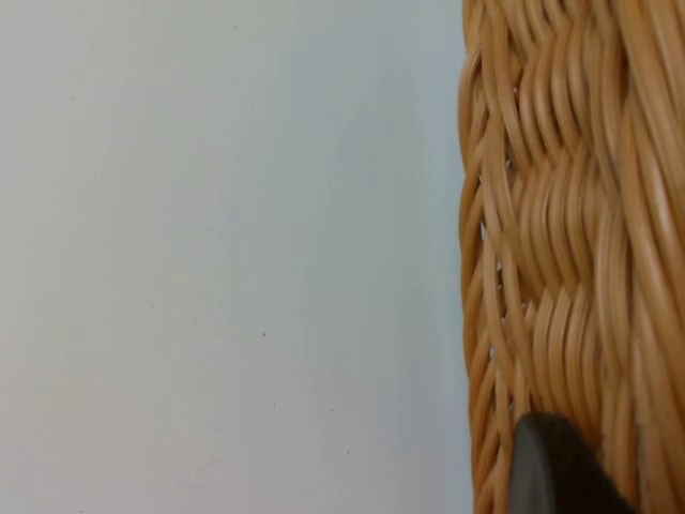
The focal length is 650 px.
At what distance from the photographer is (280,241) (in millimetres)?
303

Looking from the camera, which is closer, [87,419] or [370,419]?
[87,419]

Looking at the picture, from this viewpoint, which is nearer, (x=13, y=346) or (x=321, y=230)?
(x=13, y=346)

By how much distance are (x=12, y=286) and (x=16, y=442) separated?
0.057 metres

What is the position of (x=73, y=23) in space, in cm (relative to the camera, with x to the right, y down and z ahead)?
(-11.2, -10.1, 27.2)

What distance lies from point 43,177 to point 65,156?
0.040 feet

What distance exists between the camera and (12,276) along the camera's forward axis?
0.811ft

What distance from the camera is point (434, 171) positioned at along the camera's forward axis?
35.5 centimetres

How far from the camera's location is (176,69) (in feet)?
0.954

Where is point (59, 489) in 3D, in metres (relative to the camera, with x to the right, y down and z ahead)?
(-0.106, 0.082, 0.244)

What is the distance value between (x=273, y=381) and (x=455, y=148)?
0.166 meters

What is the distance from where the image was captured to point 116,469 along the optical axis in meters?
0.255

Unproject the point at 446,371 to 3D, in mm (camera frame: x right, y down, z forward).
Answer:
(52, 53, 339)

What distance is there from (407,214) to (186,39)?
135 millimetres

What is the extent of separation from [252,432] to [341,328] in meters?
0.064

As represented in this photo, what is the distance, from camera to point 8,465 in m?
0.237

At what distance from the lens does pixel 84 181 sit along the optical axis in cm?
26.5

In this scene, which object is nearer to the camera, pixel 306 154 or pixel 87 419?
pixel 87 419

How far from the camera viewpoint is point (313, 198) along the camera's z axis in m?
0.315

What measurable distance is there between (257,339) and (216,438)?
4.5 centimetres

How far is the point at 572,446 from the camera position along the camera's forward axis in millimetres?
99
